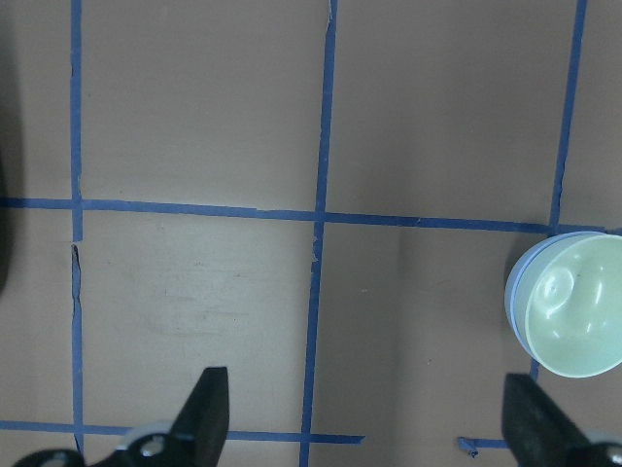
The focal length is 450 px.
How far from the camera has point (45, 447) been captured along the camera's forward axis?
48.9 centimetres

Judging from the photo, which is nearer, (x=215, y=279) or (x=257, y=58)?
(x=257, y=58)

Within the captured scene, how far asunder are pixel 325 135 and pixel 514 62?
199 mm

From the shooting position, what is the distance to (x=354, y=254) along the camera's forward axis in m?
0.466

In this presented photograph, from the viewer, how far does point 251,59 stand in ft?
1.436

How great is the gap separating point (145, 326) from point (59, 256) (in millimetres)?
112

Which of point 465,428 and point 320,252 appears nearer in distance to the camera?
point 320,252

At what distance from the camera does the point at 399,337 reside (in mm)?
479

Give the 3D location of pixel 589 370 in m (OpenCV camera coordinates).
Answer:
(0.261, 0.127, 0.425)

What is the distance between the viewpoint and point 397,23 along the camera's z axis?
17.16 inches

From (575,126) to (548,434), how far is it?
1.400ft

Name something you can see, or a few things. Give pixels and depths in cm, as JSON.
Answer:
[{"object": "green bowl", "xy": [576, 321], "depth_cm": 46.2}]

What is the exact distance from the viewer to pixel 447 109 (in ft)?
1.470

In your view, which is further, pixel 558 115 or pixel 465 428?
pixel 465 428

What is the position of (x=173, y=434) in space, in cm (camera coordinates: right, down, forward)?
(-3.5, 5.0, 11.3)

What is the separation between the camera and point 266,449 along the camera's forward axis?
1.619ft

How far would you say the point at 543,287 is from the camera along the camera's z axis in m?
0.462

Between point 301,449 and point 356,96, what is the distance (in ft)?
1.240
